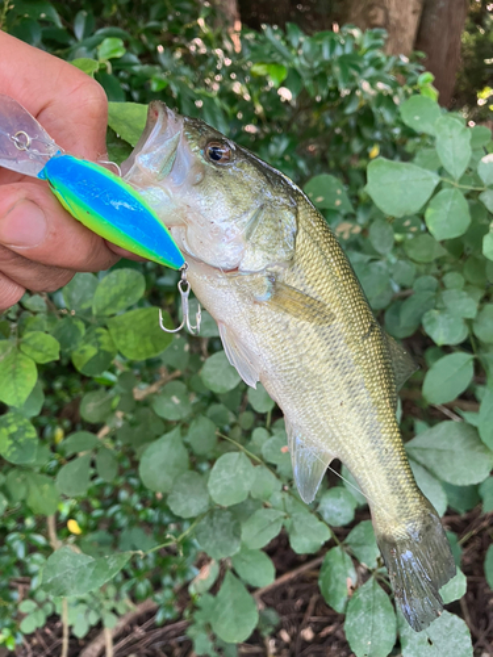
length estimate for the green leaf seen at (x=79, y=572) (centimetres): 4
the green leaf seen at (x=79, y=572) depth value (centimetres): 27
